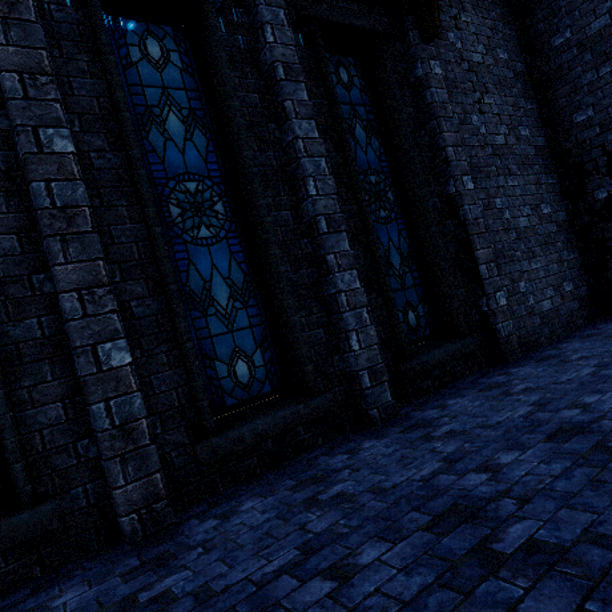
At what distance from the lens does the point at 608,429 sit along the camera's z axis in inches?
136

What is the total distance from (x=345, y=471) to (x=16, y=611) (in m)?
2.72

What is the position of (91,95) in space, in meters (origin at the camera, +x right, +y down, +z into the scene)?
(-2.15, -2.08, 4.20)

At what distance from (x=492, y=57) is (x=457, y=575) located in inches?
368

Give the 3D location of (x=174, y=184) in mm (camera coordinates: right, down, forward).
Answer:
(-1502, -1359, 4795)

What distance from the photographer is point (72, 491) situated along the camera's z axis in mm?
3349

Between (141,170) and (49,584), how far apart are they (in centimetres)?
370

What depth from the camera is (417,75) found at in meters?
7.36

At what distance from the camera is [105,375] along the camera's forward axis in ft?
11.4

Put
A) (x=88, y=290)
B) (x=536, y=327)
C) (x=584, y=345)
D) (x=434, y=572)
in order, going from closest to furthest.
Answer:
(x=434, y=572) → (x=88, y=290) → (x=584, y=345) → (x=536, y=327)

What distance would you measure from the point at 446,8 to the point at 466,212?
3847 mm

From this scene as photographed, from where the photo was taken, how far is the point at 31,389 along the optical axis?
131 inches

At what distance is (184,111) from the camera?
507 cm

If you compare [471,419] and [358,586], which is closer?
[358,586]

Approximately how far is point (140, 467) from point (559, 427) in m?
3.56

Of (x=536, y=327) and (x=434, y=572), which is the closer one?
(x=434, y=572)

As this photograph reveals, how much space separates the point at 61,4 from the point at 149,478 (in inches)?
184

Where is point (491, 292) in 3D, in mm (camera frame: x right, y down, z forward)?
(2888, -185, 7088)

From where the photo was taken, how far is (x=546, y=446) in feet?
11.1

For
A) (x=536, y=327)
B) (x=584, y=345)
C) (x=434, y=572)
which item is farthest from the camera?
(x=536, y=327)

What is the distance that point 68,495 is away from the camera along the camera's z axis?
3.33 m

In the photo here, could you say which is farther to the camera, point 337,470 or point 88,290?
point 337,470

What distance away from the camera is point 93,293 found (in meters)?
3.55
